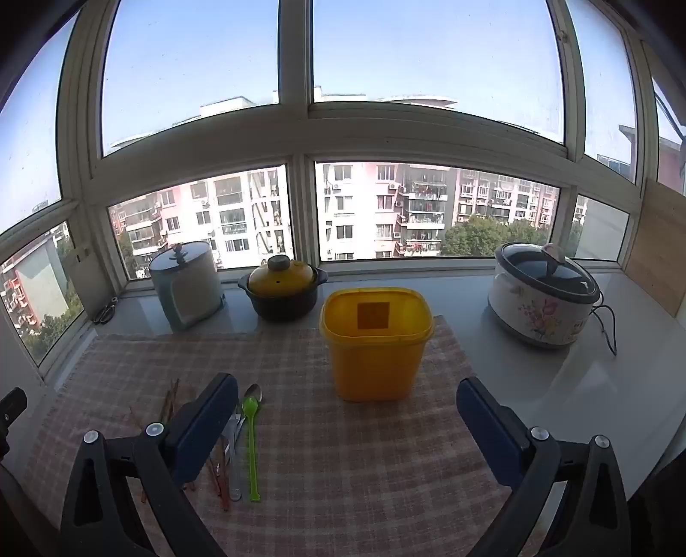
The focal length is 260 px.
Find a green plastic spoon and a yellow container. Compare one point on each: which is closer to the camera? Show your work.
Green plastic spoon: at (251, 405), depth ~ 36.3 cm
Yellow container: at (382, 327), depth ~ 42.3 cm
Comparison: 36.3 < 42.3
Closer: green plastic spoon
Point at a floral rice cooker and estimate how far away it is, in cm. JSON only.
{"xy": [541, 294], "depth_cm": 38.6}
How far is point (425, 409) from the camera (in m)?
0.36
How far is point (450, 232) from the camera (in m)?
0.73
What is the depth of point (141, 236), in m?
0.64
